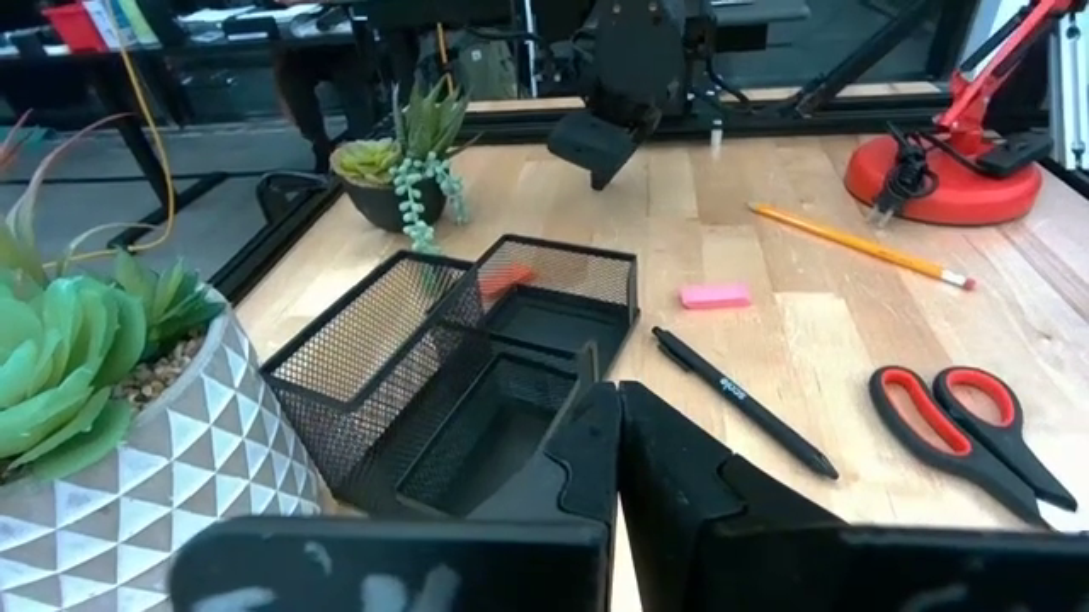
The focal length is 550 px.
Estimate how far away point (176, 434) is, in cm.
19.0
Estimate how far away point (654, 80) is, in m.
0.395
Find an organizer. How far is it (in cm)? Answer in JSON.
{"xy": [448, 334], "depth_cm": 29.5}
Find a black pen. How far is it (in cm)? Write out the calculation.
Position in the image: (678, 351)
Endpoints: (652, 331), (838, 477)
Apparent size = √((838 - 652)² + (477 - 331)²) = 236 px
Real size ≈ 14.1 cm
Depth = focal length × real size / apparent size = 550 × 14.1 / 236 = 32.9 cm
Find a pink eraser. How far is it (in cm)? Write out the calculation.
Position in the image: (701, 296)
Endpoints: (681, 296), (749, 296)
Apparent size = 749 - 681 = 68 px
Real size ≈ 4.8 cm
Depth = focal length × real size / apparent size = 550 × 4.8 / 68 = 38.8 cm
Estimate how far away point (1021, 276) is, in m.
0.393
